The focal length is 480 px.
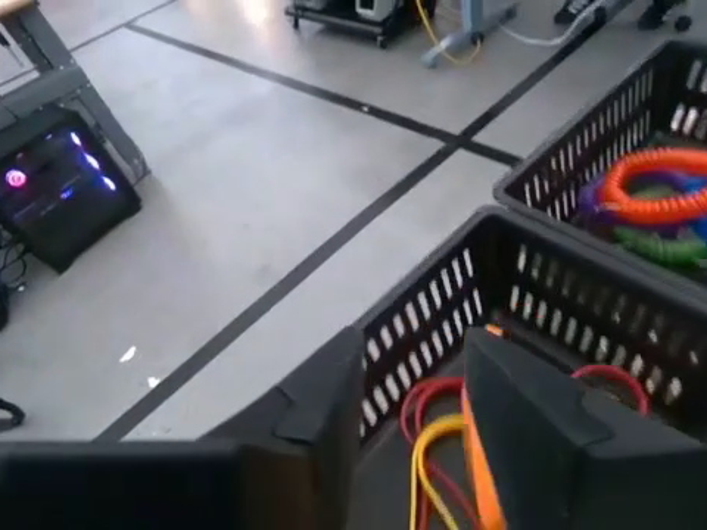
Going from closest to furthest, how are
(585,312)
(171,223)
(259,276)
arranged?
(585,312) < (259,276) < (171,223)

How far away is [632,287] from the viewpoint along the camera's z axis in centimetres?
16.2

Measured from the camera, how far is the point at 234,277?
5.748ft

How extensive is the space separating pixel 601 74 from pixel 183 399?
210.0 centimetres

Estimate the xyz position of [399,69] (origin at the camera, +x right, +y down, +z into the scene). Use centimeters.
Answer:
(24.5, -102.7, 250.4)

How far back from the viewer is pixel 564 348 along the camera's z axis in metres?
0.200

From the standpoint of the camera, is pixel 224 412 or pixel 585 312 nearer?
pixel 585 312

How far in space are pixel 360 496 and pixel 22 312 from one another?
2173 mm

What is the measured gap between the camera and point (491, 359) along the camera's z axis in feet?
0.282

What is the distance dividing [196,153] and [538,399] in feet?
8.430

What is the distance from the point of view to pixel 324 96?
2.522 m

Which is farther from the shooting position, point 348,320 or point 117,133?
point 117,133

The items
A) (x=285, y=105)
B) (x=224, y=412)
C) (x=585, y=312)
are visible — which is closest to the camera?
(x=585, y=312)

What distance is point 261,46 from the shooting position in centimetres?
319.4

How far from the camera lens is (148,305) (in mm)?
1764

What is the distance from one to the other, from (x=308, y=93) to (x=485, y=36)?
99.5cm

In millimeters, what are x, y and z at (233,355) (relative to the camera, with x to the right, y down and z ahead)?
(-374, 284, 1505)

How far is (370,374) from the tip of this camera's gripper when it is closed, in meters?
0.082

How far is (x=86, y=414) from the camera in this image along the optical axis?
1.496 m

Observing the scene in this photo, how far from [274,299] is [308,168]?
71.8 centimetres

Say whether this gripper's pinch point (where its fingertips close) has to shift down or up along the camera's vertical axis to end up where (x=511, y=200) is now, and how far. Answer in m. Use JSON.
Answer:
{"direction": "up", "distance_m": 0.046}

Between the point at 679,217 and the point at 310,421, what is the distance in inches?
8.08

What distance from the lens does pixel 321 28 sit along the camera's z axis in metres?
3.161

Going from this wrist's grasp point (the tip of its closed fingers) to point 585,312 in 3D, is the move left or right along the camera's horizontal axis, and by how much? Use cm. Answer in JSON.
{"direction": "right", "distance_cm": 7.7}

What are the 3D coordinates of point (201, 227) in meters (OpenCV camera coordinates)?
(-0.632, -0.156, 2.009)

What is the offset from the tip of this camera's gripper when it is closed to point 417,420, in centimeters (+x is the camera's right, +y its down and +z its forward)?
(1.1, 4.3, 8.3)

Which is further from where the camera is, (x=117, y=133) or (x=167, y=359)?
(x=117, y=133)
